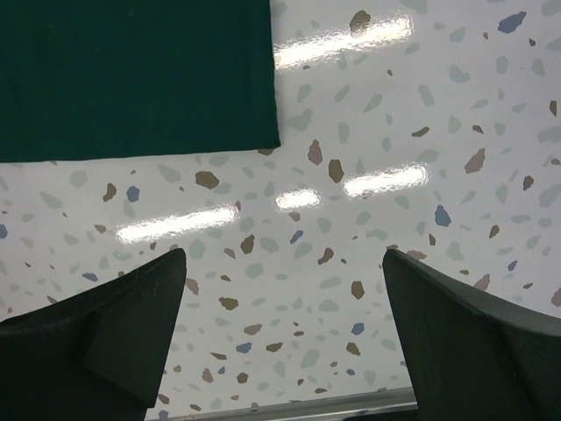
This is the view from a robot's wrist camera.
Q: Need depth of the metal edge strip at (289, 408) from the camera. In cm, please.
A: 39.1
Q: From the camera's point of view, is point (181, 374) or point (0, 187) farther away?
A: point (181, 374)
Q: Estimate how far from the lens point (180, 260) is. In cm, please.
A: 14.3
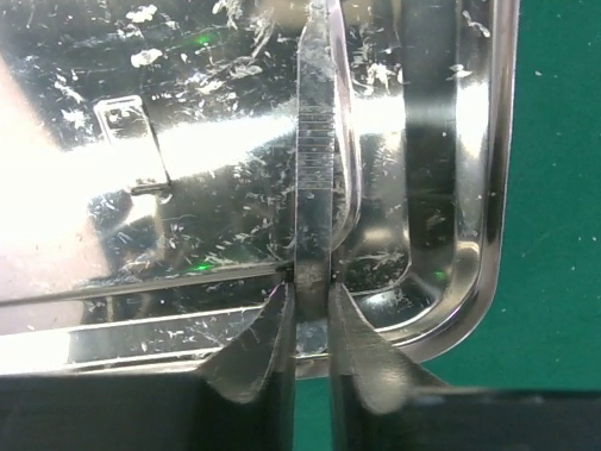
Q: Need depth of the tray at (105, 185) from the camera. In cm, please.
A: 13.2
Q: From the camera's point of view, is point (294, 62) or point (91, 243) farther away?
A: point (91, 243)
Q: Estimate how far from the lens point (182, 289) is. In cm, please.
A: 14.8
